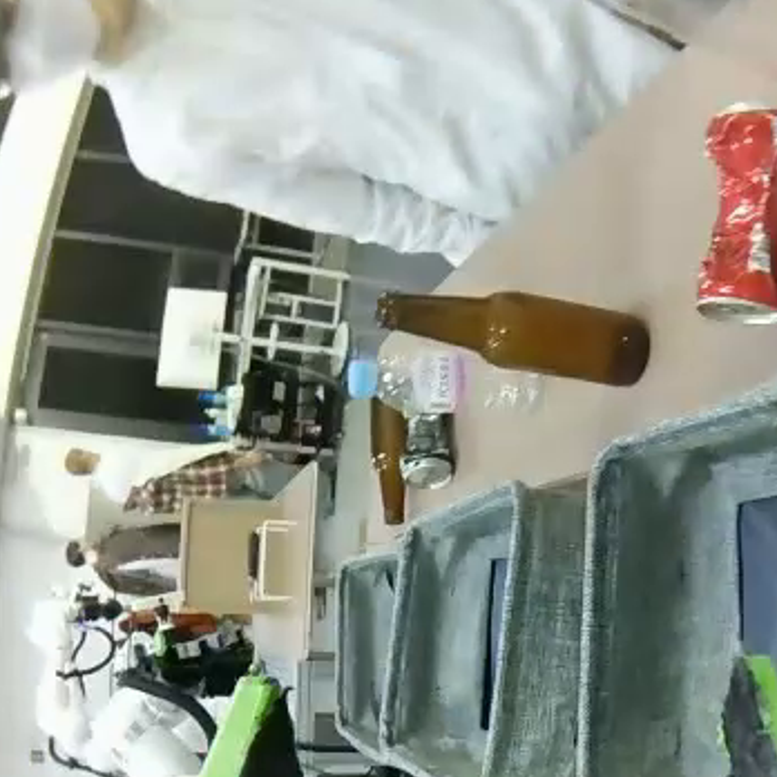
(1) Would a person facing the camera need to reach to their right to get the brown bottle located at (521, 331)?
Solution: no
(2) Gust hitting the brown bottle located at (521, 331) on its centre-facing side: would it move left or right in the photo?
Solution: right
